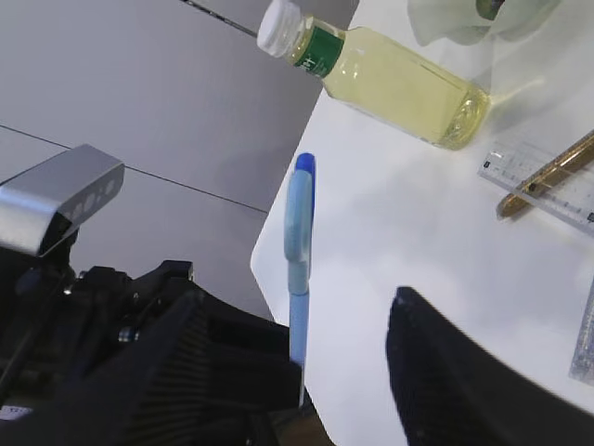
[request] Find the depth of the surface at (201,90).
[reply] 105.5 centimetres
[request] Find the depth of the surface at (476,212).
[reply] 38.2 centimetres
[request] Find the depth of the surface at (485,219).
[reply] 37.2 centimetres
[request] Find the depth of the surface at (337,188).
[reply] 61.5 centimetres
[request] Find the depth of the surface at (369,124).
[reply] 58.6 centimetres
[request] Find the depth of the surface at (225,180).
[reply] 118.0 centimetres
